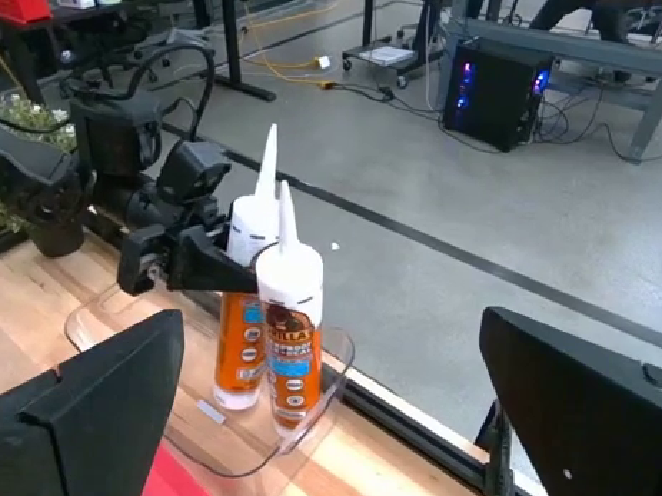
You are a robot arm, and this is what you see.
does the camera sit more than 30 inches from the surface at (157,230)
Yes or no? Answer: No.
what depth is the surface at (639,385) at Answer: 2.8 inches.
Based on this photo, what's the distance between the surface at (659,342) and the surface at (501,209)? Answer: 33.4 inches.
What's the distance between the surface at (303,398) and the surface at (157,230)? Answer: 7.6 inches.
